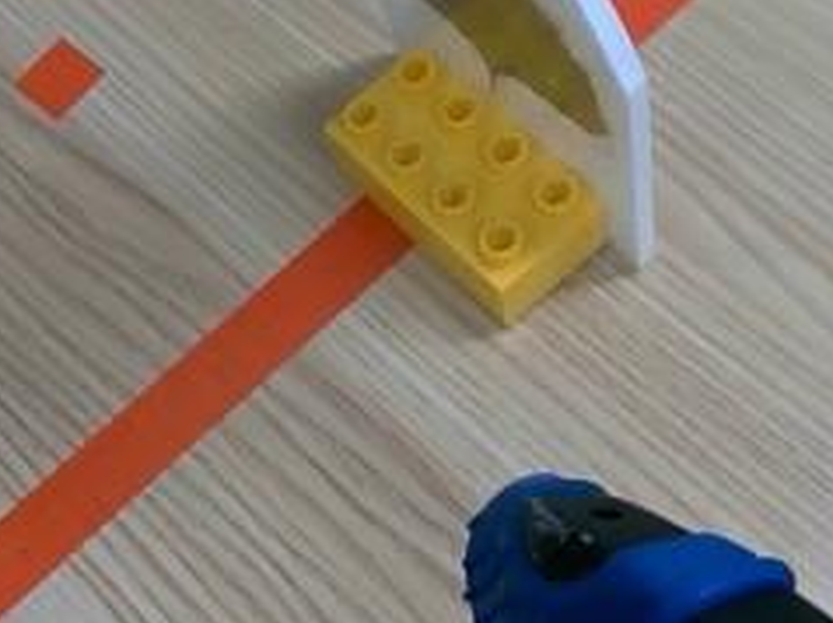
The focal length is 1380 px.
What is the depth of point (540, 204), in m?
0.307
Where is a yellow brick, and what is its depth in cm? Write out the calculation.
Position in the image: (491, 208)
Opposite edges: (376, 88), (564, 276)
Size in the image = √((564 - 376)² + (276 - 88)²) = 266 px
Real size ≈ 6.5 cm
Distance = focal length × real size / size in the image = 1380 × 6.5 / 266 = 33.7 cm
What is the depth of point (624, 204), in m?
0.303
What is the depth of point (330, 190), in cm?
34.8
